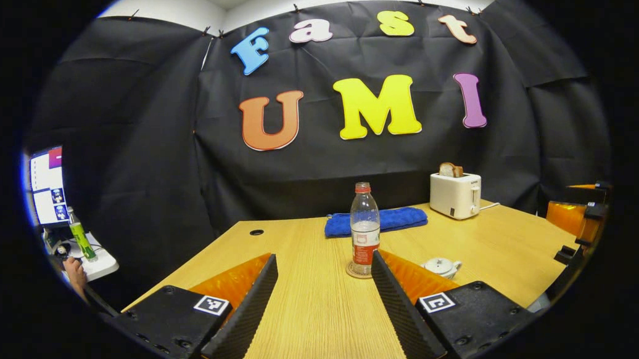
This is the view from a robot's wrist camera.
Is the small white teapot at [441, 266] further away from the camera than the surface at [409, 279]?
1. Yes
2. No
1
Tell me how far it is between the wooden table at [316, 318] and the small white teapot at [441, 266].
1. 221 mm
2. 345 mm
3. 537 mm
1
What's the z-distance of the wooden table at [316, 318] from the camera?
1. 232 mm
2. 127 mm
1
What's the straight distance from the surface at [359, 258] over to the surface at [371, 164]?
1. 2625 mm
2. 468 mm
3. 1477 mm
4. 831 mm
2
the depth at the surface at [202, 266]?
1. 177 mm
2. 384 mm
3. 37 mm
4. 81 mm
2
Find the depth of the surface at [371, 164].
1. 732 mm
2. 1187 mm
3. 452 mm
1
